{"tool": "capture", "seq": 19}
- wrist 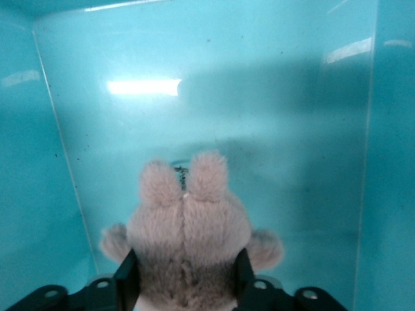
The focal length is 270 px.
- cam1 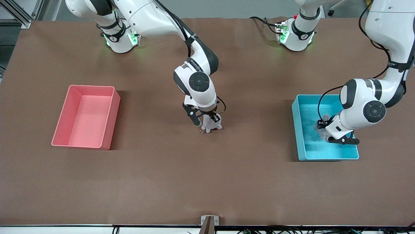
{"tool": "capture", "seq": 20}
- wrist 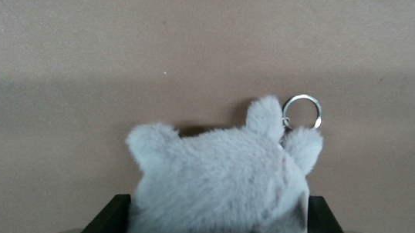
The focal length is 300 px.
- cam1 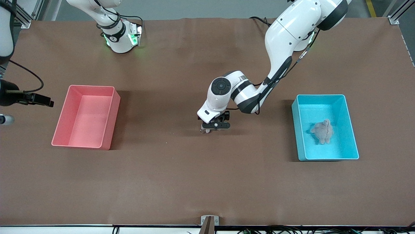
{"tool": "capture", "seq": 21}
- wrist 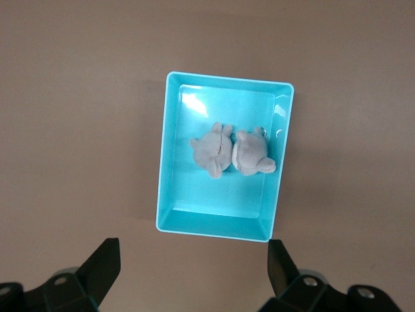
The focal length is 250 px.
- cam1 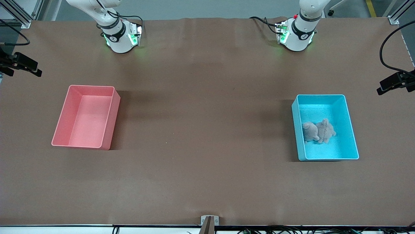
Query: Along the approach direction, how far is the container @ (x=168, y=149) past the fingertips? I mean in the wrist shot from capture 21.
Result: 382 mm.
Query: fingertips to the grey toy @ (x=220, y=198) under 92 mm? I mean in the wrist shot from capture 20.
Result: Yes.
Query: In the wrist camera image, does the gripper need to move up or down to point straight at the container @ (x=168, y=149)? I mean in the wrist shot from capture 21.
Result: Up.
